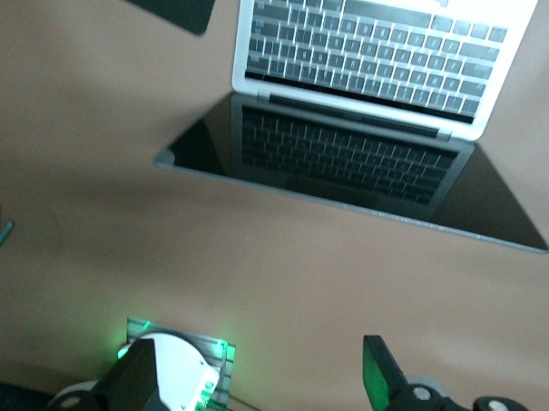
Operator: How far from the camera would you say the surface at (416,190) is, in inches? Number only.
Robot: 11.7
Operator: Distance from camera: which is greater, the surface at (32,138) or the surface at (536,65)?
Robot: surface at (32,138)
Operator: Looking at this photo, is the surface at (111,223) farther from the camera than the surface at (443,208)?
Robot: Yes.
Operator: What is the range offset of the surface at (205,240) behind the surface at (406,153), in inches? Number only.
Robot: 6.7
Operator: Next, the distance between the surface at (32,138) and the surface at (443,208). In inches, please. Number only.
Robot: 21.6
